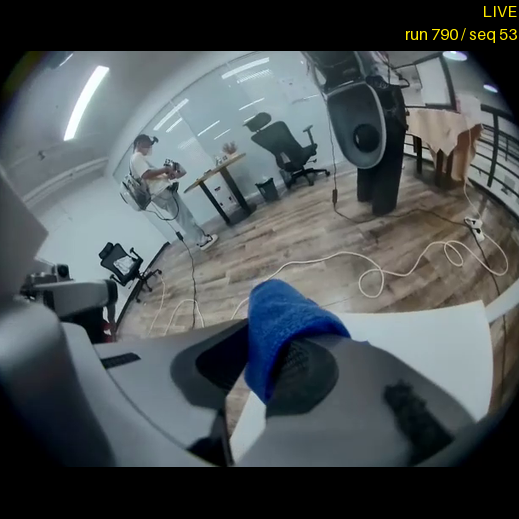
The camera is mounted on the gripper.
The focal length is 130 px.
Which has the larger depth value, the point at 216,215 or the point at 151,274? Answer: The point at 216,215.
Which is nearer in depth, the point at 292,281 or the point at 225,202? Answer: The point at 292,281.
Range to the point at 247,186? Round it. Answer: 2.2 metres.
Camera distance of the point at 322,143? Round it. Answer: 1.6 metres.
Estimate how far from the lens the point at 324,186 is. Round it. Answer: 1.4 metres.
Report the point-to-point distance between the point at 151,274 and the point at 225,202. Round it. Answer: 1.9 metres.
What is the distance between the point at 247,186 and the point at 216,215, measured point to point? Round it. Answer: 0.9 metres.
